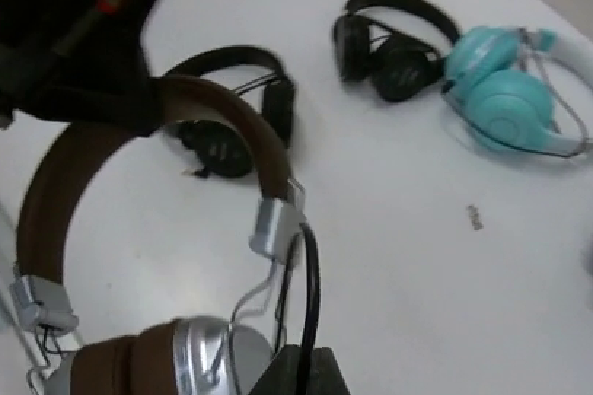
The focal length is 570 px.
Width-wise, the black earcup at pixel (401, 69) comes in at 6.6 cm.
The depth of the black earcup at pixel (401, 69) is 61.2 cm.
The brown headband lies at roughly 31.0 cm from the camera.
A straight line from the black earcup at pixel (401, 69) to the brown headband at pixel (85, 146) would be 39.9 cm long.
